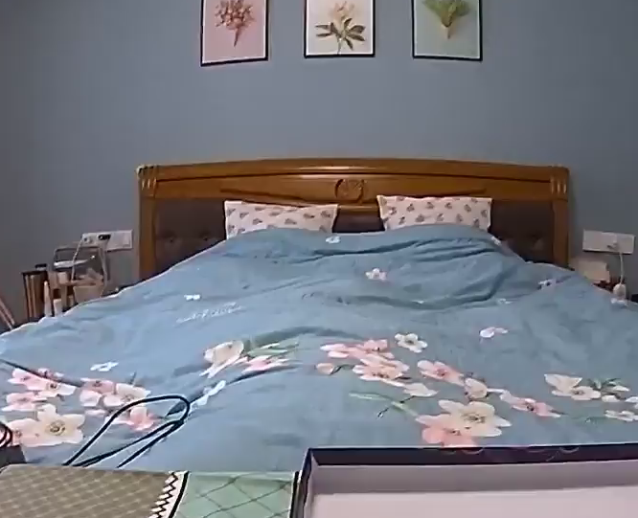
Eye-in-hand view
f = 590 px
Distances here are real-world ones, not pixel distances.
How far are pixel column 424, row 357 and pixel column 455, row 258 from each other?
1.053 metres
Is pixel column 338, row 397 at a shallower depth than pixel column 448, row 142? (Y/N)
Y
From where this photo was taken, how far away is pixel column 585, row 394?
0.899 metres
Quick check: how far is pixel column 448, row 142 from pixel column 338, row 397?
1.930 metres
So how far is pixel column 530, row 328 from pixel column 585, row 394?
0.395 metres
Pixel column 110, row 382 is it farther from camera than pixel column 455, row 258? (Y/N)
N
